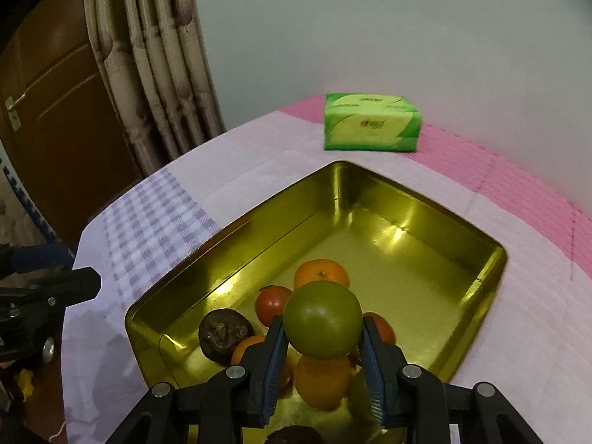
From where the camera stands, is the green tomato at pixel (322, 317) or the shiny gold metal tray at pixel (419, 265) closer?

the green tomato

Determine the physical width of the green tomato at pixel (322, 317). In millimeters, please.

33 millimeters

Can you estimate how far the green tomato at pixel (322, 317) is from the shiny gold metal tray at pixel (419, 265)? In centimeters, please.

13.5 centimeters

